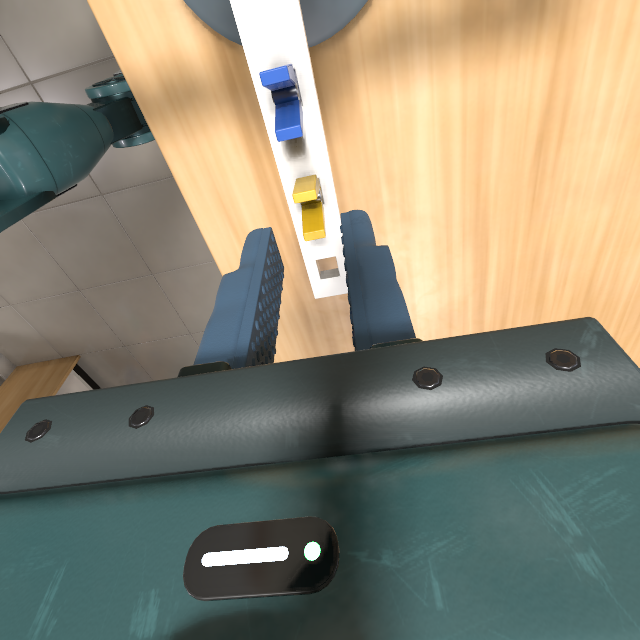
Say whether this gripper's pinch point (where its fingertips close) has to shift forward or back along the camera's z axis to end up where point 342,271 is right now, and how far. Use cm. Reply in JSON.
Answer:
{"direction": "forward", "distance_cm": 6.0}

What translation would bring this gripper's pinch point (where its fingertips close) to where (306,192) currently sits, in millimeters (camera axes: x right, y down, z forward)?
(-2, -21, 5)

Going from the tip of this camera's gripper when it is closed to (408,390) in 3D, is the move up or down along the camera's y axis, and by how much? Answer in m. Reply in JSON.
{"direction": "down", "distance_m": 0.043}

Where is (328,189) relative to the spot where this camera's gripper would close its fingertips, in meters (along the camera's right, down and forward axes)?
(0.008, -0.031, 0.028)

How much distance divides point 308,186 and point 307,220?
0.017m

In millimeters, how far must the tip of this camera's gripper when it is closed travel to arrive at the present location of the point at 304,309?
337

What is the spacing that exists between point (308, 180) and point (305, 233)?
24mm

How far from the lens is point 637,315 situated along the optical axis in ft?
1.624

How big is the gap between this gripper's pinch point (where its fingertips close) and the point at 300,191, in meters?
0.023

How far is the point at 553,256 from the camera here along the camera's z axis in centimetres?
43.5

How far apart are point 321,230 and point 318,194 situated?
20mm

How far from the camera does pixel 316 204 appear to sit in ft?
0.577

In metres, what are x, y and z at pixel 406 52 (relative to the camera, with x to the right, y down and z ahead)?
(0.072, -0.222, 0.307)

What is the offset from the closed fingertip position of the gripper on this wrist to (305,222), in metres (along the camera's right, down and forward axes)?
(-0.003, -0.013, 0.021)

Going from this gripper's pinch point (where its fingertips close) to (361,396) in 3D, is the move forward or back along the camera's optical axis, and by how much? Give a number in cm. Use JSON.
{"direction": "back", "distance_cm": 8.9}

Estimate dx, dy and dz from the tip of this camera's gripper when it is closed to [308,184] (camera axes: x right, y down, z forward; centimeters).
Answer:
(-0.1, -2.7, 1.2)

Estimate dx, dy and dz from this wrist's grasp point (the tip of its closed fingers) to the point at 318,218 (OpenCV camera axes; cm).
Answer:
(0.3, -1.5, 2.1)

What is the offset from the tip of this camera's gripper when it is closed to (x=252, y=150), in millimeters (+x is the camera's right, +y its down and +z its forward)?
(-61, -132, 207)

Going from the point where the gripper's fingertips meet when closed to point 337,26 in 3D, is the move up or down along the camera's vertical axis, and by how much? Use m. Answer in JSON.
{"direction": "up", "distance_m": 0.194}

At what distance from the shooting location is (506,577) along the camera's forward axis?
0.126ft
